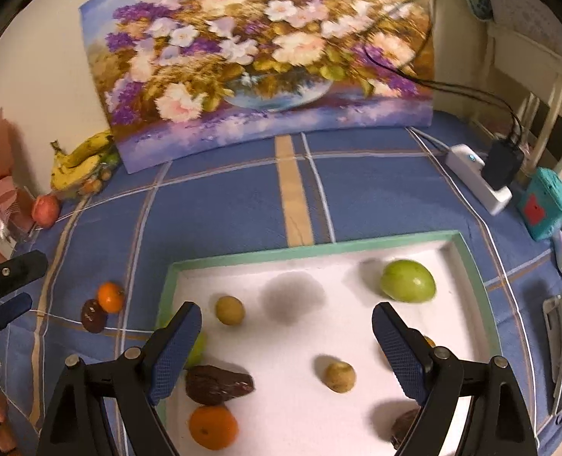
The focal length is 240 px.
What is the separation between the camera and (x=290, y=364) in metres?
0.17

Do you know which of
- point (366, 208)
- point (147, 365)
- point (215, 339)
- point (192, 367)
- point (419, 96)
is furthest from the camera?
point (419, 96)

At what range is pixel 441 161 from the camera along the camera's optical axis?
0.29m

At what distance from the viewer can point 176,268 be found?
20.8 centimetres

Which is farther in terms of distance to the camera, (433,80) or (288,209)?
(433,80)

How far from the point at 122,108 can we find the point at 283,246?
36.5 centimetres

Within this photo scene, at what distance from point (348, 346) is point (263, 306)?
0.08 metres

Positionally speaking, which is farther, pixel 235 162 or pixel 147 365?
pixel 235 162

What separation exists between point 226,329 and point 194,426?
0.09 meters

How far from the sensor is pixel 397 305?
0.600 ft

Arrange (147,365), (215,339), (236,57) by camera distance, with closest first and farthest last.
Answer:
(147,365)
(215,339)
(236,57)

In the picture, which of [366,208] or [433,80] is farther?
[433,80]

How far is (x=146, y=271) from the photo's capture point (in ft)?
0.79

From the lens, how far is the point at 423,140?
32.8 centimetres

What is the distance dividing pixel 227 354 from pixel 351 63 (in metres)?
0.41

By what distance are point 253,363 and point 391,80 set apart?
0.43m

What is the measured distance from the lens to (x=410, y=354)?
6.5cm

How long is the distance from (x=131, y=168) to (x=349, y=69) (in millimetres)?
421

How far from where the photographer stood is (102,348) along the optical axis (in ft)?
0.61

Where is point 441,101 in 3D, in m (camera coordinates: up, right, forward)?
(0.298, 0.365, 0.387)

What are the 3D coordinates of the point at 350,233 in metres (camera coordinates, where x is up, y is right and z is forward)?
(-0.006, 0.071, 0.232)

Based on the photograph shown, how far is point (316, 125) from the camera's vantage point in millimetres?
356

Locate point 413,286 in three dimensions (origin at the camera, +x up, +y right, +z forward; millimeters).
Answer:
(-46, 106, 162)
